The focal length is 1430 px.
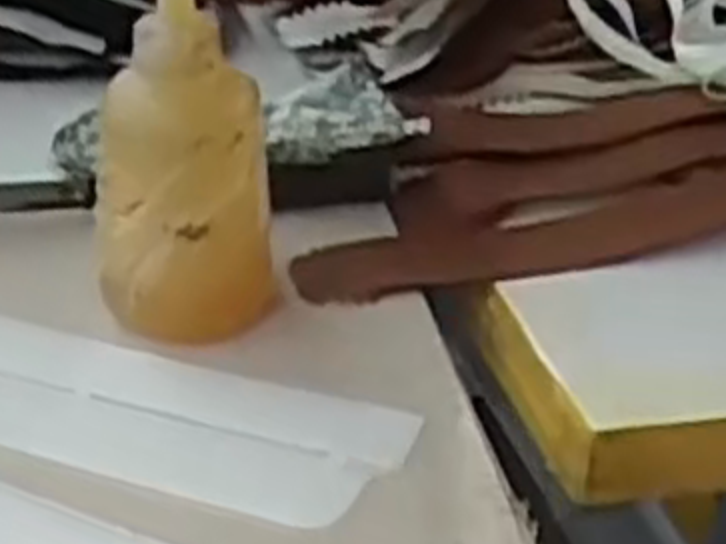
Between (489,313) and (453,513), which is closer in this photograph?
(453,513)

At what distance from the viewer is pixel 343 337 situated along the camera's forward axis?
54.2cm

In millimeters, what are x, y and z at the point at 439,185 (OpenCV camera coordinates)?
(32, -37, 630)

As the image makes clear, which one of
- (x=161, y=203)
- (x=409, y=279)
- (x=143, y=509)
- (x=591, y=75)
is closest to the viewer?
(x=143, y=509)

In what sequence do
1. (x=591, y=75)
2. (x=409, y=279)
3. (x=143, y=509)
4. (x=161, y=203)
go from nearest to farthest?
(x=143, y=509)
(x=161, y=203)
(x=409, y=279)
(x=591, y=75)

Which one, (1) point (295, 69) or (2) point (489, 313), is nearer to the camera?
(2) point (489, 313)

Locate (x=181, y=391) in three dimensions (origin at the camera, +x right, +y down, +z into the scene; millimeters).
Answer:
(-64, 42, 501)

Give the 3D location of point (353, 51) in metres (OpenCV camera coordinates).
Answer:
(-0.006, -0.111, 0.733)

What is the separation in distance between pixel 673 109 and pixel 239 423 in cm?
30.5

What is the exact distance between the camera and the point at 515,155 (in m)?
0.647

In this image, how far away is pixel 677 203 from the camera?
2.045ft

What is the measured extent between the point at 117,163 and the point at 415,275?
0.442 ft

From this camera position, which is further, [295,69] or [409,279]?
[295,69]

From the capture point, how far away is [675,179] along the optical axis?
2.110 feet

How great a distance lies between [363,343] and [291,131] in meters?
0.109

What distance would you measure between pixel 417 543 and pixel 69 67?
14.52 inches

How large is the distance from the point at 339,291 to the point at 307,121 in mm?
74

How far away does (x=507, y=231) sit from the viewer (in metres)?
0.608

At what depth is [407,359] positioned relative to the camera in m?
0.526

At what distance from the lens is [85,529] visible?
1.432 feet

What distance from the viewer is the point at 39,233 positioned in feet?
1.954

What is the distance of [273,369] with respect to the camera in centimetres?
51.9

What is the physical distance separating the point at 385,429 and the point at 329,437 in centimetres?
2.0
